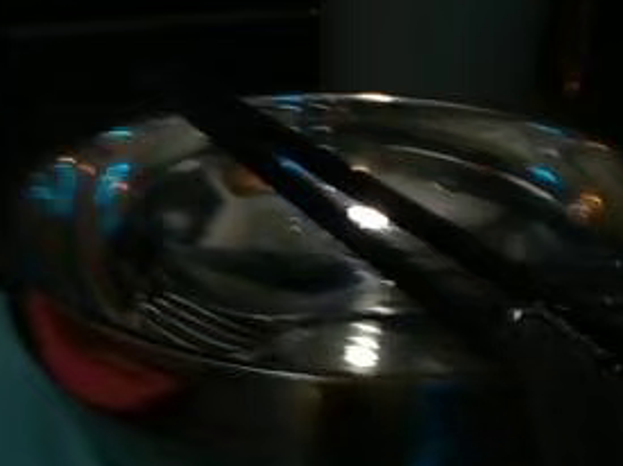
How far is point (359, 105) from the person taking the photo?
300 mm

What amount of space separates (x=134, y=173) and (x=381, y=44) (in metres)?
0.234

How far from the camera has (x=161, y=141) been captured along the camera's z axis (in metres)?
0.266

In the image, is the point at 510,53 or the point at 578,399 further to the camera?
the point at 510,53

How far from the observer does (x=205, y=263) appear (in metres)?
0.249

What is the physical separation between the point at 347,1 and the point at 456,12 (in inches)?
2.08

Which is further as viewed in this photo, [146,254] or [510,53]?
[510,53]

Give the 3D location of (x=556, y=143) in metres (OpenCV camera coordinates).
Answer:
(0.068, -0.026, 0.276)

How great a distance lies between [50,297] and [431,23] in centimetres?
30.9

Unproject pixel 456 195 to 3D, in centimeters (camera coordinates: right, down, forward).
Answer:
(4.0, -1.1, 27.3)

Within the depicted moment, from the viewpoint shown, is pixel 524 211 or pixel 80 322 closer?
pixel 80 322

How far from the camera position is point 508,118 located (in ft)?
0.938

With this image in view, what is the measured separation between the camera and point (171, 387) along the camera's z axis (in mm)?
171

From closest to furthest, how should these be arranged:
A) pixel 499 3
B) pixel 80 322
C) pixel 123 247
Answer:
pixel 80 322, pixel 123 247, pixel 499 3

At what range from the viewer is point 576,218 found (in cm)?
25.5

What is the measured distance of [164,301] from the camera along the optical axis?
23.6cm

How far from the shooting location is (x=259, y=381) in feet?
0.536

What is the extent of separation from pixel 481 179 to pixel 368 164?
0.034 meters

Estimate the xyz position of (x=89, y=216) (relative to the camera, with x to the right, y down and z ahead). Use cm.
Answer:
(-5.9, -0.5, 24.0)

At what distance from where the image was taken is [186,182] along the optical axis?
0.855 feet

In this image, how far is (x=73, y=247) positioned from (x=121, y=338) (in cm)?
6.0

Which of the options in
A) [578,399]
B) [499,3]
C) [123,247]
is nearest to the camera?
[578,399]
